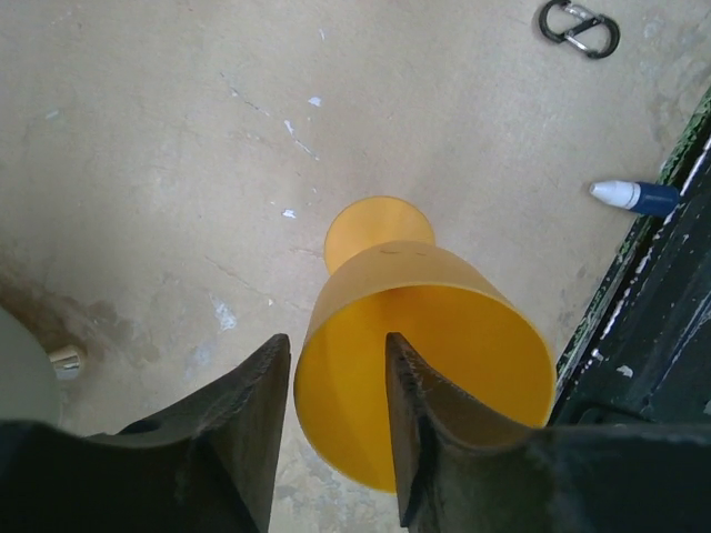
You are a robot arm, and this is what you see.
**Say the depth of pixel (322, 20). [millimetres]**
It's about 247 mm away.

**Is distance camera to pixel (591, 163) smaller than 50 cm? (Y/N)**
Y

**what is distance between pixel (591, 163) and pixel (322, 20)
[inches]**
The distance is about 7.6 in.

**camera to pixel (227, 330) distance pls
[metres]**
Approximately 0.308 m.

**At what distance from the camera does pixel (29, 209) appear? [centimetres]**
Maybe 27.3 cm.

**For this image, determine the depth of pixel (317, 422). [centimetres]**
About 14.8 cm.

